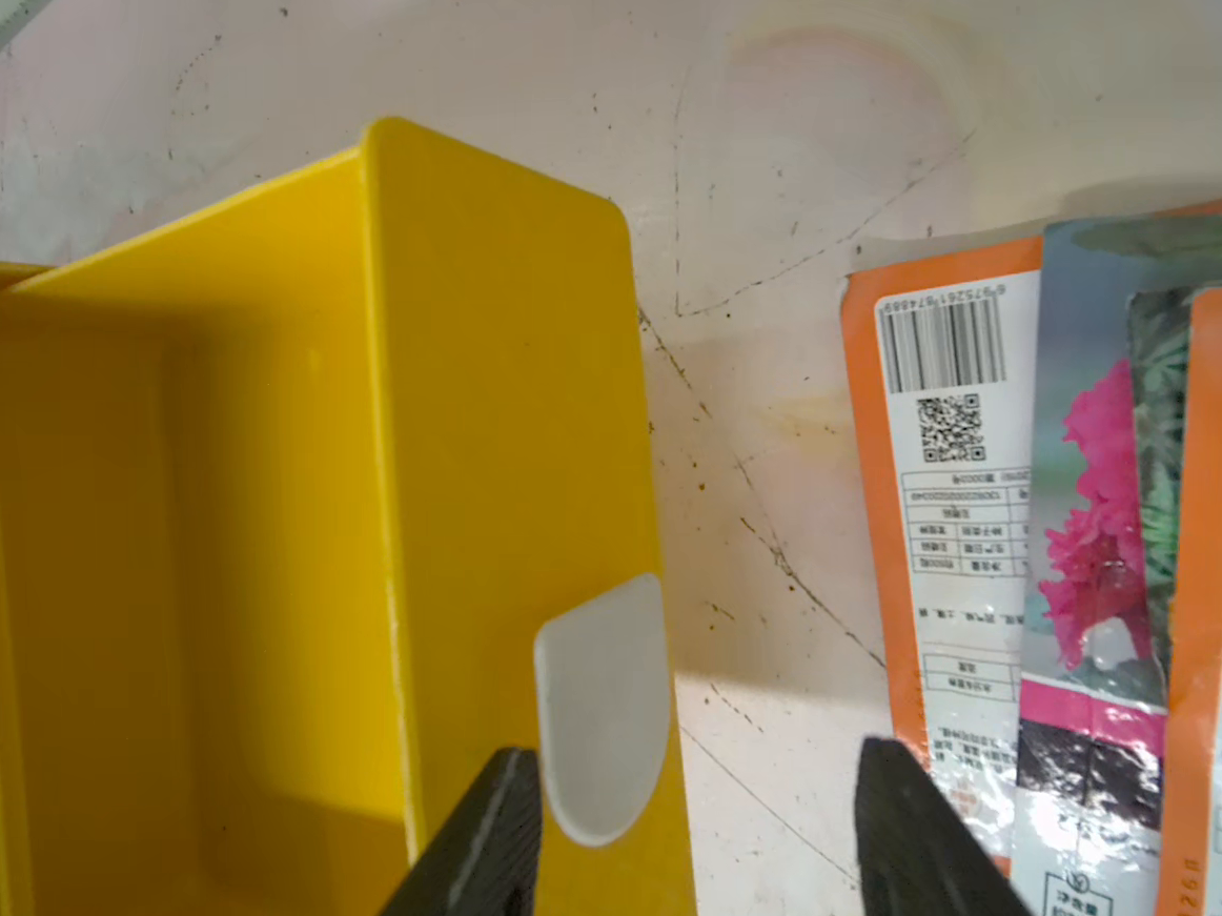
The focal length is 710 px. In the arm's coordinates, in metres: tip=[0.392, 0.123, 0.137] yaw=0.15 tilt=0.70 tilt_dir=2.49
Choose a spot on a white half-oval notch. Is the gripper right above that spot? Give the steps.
White half-oval notch: at (598, 649)
Going straight down, the gripper lands at: (907, 586)
Offset right in the picture ≈ -0.028 m
Offset up in the picture ≈ 0.007 m (measured in the arm's xy plane; from this camera angle, the point appears below the landing spot)
Picture right, in the arm's axes = (cos(yaw), sin(yaw)) = (cos(0.15), sin(0.15)) = (0.989, 0.149)
Picture up, in the arm's axes = (-sin(yaw), cos(yaw)) = (-0.149, 0.989)
Move = offset right × picture right + offset up × picture up = -0.028 × (0.989, 0.149) + 0.007 × (-0.149, 0.989) = (-0.029, 0.003) m
Goal = tip + move = (0.392, 0.123) + (-0.029, 0.003) = (0.363, 0.126) m
Length of the move = √((-0.029)² + 0.003²) = 0.029 m
Lined up (within 0.02 m)? 0.029 ≥ 0.02, so no
